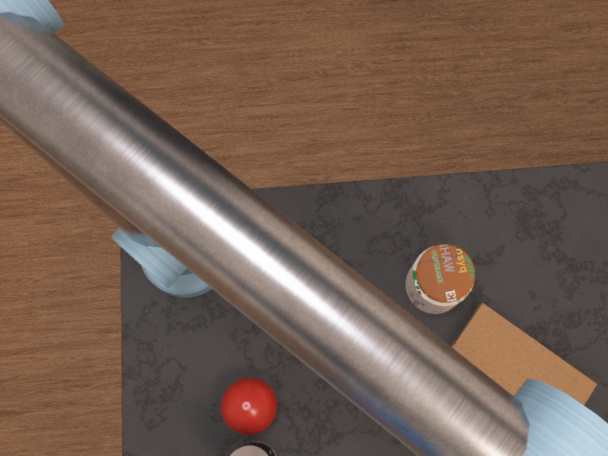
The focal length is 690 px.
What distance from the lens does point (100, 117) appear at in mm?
462

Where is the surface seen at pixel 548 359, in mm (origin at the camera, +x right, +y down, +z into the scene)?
(325, 175, 905)

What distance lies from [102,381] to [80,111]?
1.392 metres

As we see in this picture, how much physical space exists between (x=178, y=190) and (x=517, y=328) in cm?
61.3

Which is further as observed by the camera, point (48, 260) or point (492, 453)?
point (48, 260)

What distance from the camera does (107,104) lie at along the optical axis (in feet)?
1.533

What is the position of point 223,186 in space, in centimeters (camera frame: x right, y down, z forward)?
(-5.3, -2.7, 46.0)

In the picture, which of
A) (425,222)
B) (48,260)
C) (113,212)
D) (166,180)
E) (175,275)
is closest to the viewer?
(166,180)

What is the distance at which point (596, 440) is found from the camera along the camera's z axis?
16.35 inches

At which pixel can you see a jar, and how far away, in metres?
[440,279], 0.860 metres

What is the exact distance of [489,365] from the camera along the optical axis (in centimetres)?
90.5

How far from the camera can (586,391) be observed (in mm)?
893

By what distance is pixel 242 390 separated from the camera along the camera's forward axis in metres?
0.870

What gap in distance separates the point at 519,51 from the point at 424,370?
1.698 metres

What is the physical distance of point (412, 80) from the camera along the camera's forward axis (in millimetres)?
1916

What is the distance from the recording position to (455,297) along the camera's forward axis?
2.800 ft

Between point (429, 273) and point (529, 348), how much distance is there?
18.3cm

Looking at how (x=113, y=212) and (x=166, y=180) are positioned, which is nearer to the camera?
(x=166, y=180)
